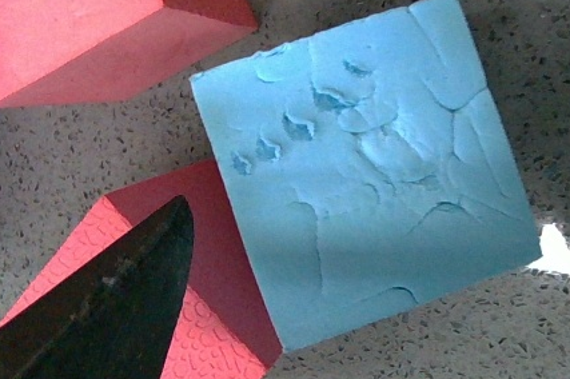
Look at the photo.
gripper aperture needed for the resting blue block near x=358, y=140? About 5.6cm, judging by the image.
